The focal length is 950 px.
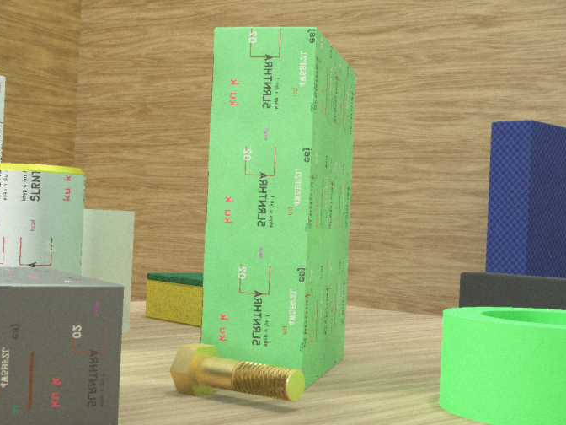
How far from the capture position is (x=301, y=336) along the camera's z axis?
508mm

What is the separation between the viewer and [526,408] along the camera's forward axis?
440mm

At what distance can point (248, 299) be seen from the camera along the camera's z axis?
20.28 inches

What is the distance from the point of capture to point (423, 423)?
444mm

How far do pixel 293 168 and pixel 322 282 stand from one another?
0.269 ft

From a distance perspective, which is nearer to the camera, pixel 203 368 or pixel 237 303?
pixel 203 368

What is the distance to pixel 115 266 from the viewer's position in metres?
0.73

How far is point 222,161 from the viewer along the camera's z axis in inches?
20.47

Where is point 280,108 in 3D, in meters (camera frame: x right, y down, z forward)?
(-0.002, -0.056, 0.514)

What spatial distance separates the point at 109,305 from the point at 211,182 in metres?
0.14

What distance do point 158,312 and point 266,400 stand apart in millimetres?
371

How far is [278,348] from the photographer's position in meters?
0.51

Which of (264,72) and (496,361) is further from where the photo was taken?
(264,72)

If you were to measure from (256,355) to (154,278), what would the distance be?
0.35m

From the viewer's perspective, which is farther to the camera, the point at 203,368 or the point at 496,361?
the point at 203,368

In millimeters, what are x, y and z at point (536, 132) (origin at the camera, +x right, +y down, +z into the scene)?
(765, -240, 2873)

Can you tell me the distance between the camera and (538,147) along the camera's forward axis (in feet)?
9.47
